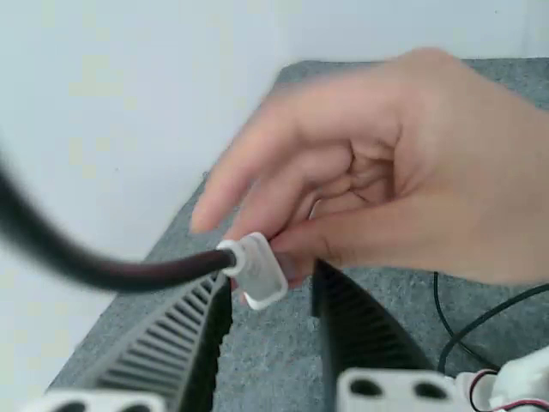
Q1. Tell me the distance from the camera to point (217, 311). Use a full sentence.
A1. In camera coordinates, point (217, 311) has a depth of 10.6 centimetres.

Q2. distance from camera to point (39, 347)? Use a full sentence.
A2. In camera coordinates, point (39, 347) has a depth of 48.8 centimetres.

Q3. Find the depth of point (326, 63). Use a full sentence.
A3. The depth of point (326, 63) is 73.1 centimetres.

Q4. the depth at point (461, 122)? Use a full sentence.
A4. In this image, the depth of point (461, 122) is roughly 11.5 centimetres.

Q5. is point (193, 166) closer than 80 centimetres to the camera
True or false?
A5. true

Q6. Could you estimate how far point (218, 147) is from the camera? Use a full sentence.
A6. The image puts point (218, 147) at a depth of 65.3 centimetres.

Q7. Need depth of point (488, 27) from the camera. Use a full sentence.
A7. From the viewpoint of this photo, point (488, 27) is 59.0 centimetres away.

